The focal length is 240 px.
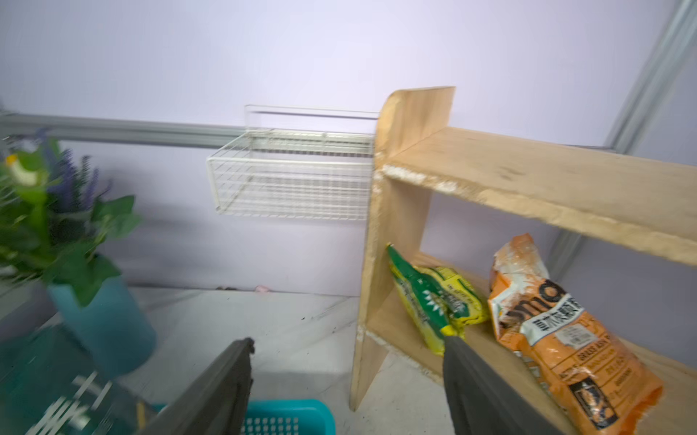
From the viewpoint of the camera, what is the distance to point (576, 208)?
6.19 inches

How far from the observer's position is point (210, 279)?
63.8 cm

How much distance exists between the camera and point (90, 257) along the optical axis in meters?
0.332

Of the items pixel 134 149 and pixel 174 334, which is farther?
pixel 174 334

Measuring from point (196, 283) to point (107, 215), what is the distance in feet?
1.121

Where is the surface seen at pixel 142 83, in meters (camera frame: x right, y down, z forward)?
(-0.365, -0.216, 0.440)

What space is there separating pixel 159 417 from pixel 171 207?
1.952ft

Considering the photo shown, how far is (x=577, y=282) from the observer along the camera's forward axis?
1.825 feet

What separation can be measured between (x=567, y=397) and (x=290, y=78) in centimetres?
53.7

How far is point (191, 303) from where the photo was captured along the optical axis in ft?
1.994

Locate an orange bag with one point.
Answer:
(557, 339)

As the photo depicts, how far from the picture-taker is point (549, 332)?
10.44 inches

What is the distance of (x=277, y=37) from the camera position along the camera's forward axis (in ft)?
1.336

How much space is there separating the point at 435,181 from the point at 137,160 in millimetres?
585

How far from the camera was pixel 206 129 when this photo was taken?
46.1 centimetres

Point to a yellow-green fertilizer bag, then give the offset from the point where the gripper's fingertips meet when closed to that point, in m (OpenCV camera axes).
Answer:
(438, 305), offset (0.090, 0.033, 0.140)

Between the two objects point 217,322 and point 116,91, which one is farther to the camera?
point 217,322

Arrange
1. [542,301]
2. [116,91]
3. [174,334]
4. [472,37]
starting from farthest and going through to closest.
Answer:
1. [174,334]
2. [116,91]
3. [472,37]
4. [542,301]

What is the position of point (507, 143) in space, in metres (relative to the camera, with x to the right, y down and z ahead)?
(0.194, -0.076, 0.289)
